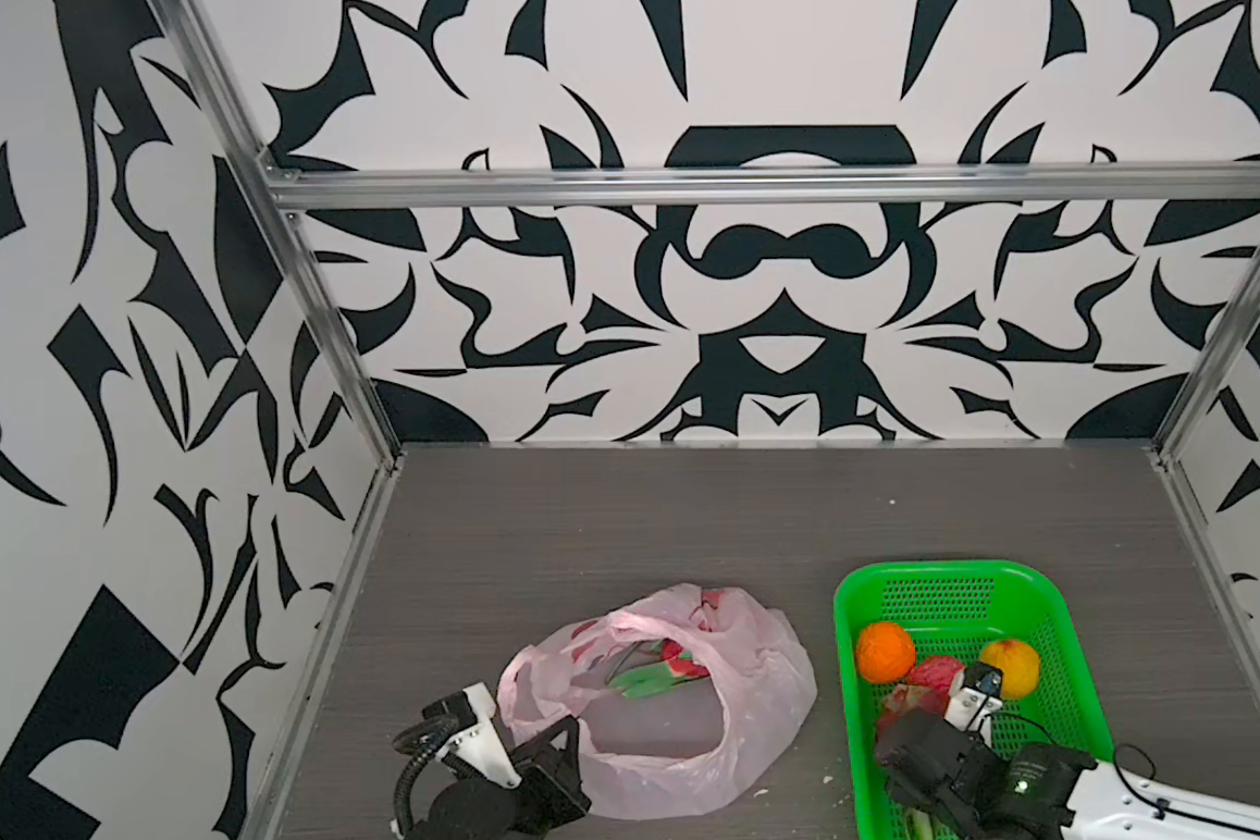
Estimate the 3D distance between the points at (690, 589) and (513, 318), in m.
0.471
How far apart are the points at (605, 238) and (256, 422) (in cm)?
47.1
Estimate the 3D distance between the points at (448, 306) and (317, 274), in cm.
16.0
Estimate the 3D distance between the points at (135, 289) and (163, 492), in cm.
19.2
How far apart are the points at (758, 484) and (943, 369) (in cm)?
31.8
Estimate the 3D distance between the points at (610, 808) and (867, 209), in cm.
75.3
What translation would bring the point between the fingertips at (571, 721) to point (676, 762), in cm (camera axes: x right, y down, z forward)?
9.8, 3.6, -0.7
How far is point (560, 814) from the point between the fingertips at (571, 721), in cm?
10.5
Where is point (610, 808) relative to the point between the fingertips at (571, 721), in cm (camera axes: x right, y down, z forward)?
2.6, 10.4, 6.7
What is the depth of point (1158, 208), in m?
1.009
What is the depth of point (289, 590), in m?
1.040
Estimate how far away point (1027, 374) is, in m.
1.204
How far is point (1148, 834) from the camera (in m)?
0.531
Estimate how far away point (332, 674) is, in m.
1.035
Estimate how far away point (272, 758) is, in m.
0.978
